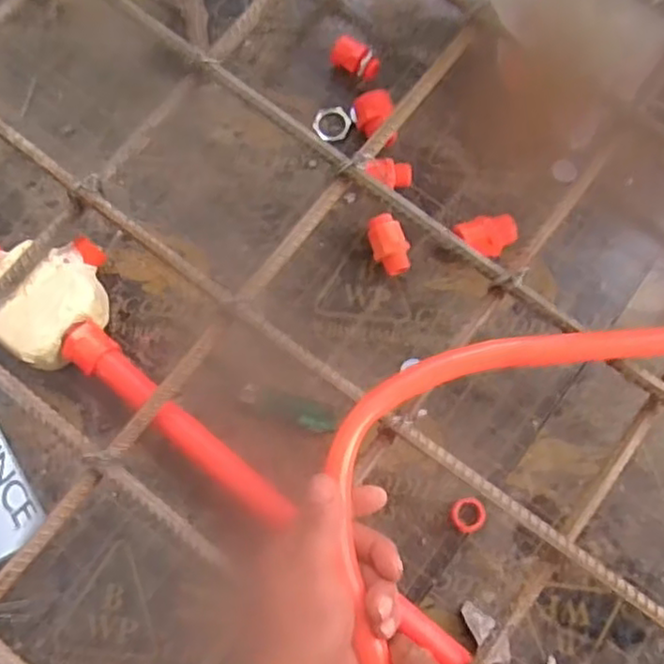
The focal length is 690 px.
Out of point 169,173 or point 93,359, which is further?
point 169,173

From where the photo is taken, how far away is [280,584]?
411 millimetres

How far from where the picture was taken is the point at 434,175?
0.611 m

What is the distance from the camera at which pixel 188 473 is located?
572mm

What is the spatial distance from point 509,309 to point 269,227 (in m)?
0.219

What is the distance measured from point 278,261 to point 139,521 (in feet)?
0.772

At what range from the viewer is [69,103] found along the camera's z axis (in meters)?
0.626

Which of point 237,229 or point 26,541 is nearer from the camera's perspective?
point 26,541

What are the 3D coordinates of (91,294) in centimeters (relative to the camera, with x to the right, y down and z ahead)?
(-19.3, -3.0, 55.0)

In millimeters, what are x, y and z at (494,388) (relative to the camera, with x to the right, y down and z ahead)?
(136, 47, 573)

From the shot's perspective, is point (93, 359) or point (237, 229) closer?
point (93, 359)

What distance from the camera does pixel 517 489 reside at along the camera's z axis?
556 mm

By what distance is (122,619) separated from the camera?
54.0 centimetres

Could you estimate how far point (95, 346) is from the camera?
0.545m

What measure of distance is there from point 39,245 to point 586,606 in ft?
1.694

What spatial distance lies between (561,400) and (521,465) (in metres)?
0.064

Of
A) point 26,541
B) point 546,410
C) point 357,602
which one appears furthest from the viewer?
point 546,410

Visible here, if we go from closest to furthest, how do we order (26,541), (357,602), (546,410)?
(357,602), (26,541), (546,410)

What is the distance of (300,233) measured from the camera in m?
0.541

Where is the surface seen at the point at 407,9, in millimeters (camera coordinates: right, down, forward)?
(71, -303, 644)

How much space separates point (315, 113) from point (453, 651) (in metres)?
0.456

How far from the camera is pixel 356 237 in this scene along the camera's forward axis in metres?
0.591

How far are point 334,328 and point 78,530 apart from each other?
0.263 m
